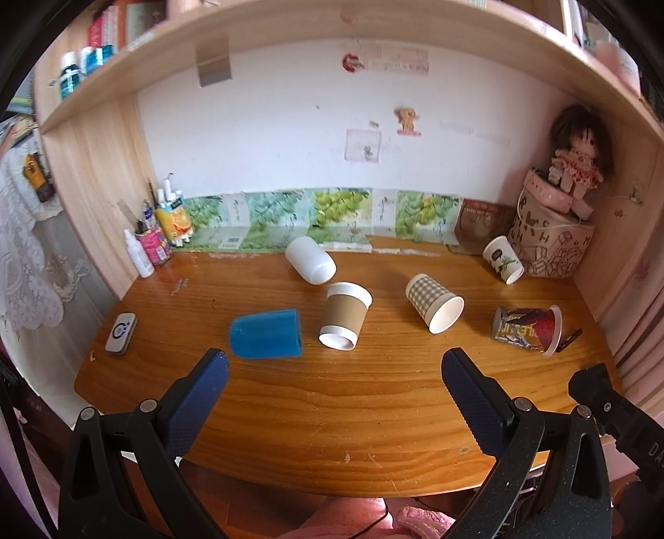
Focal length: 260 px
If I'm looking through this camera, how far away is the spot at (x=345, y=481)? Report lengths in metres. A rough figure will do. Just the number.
0.23
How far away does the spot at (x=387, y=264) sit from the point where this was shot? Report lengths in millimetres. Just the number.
508
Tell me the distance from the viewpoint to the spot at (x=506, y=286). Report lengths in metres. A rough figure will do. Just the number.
0.45
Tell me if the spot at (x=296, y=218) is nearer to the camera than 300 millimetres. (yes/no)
No.
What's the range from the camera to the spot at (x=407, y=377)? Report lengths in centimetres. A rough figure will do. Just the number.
33
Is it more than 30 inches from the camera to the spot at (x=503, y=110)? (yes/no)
No.
